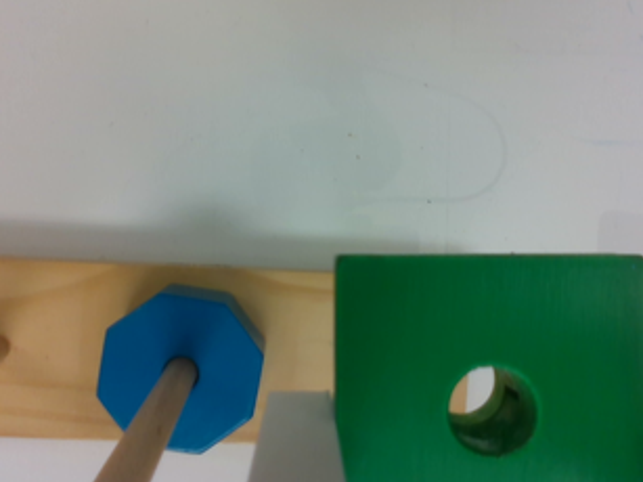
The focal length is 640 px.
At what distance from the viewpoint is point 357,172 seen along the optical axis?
330 millimetres

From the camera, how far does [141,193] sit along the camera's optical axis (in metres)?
0.325

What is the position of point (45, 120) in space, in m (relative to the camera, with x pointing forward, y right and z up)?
(0.321, -0.137, 0.060)

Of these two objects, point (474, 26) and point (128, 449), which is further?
point (474, 26)

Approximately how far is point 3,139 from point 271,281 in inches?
5.93

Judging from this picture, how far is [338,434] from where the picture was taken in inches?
3.48

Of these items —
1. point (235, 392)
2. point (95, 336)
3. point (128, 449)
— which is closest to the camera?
point (128, 449)

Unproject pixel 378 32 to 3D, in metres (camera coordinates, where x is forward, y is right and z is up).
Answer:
(0.326, 0.029, 0.105)

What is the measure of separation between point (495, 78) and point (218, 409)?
0.695 ft

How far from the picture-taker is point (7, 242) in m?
0.323

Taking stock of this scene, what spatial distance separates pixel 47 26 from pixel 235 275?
0.504ft

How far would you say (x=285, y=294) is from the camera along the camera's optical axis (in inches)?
12.30

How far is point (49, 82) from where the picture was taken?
320 millimetres

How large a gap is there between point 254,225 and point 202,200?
0.029m

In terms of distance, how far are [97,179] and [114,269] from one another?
4.8 cm

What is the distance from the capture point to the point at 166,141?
324 mm

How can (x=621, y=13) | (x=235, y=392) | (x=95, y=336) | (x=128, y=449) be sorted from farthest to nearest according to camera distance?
1. (x=621, y=13)
2. (x=95, y=336)
3. (x=235, y=392)
4. (x=128, y=449)

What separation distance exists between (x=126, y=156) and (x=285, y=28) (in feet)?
0.336

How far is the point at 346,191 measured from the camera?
0.330 metres

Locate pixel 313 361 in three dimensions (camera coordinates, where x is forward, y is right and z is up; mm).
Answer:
(314, -4, -59)

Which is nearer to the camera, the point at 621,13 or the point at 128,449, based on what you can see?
the point at 128,449

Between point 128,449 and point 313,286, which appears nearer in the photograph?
point 128,449

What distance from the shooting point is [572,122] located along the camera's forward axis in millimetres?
334
